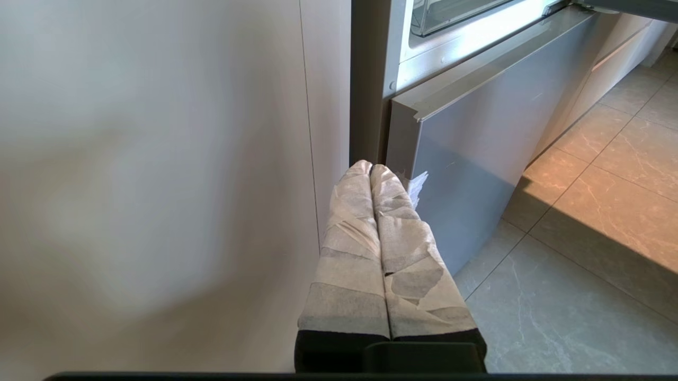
Check: the spot at pixel (64,63) nearer than 100mm to camera?
A) Yes B) No
B
Camera-to-spot at pixel (160,90) range?
A) 566mm B) 817mm C) 393mm D) 272mm
D
Camera-to-spot at pixel (570,234) range?
A) 1281mm B) 2223mm
A
Distance of the spot at pixel (570,234) relative to the spot at pixel (30,223)?
A) 1511mm B) 2431mm C) 3910mm
A
Work out how far the spot at pixel (563,250) is from the camera's viewpoint.
A) 2249mm B) 1232mm
B
Depth comparison between the spot at pixel (592,346) and the spot at pixel (30,223): which is farther?
A) the spot at pixel (592,346) B) the spot at pixel (30,223)
A
Could you tell me how far apart the spot at pixel (563,250) and the spot at pixel (592,346) really are?
A) 97mm B) 183mm C) 52mm D) 343mm
D
